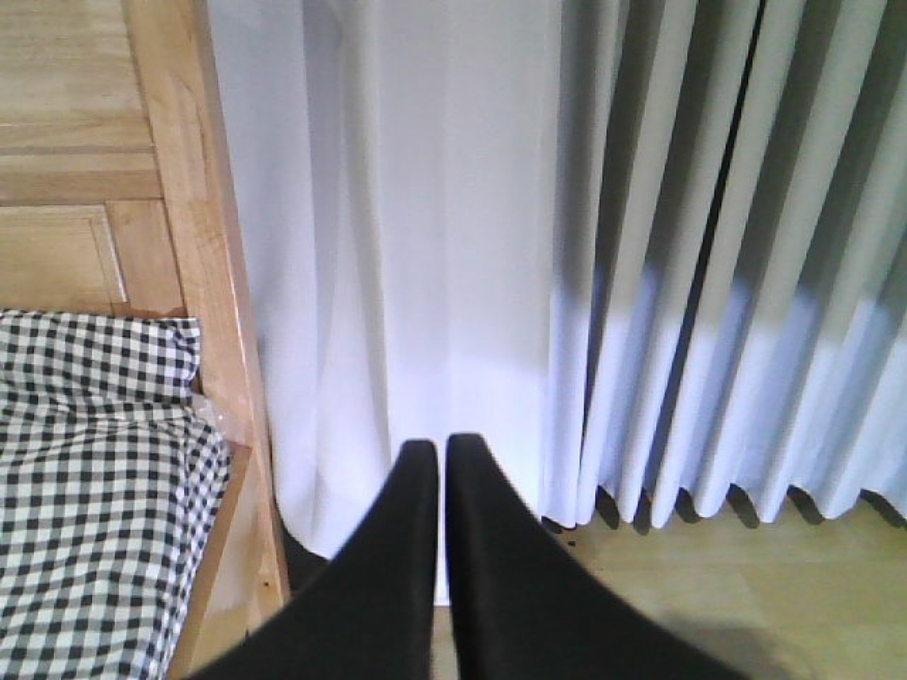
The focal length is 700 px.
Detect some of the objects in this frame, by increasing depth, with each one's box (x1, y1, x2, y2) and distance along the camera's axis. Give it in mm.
black white checkered mattress: [0, 310, 228, 679]; 679 mm
wooden bed frame: [0, 0, 288, 677]; 777 mm
white curtain: [210, 0, 907, 555]; 1051 mm

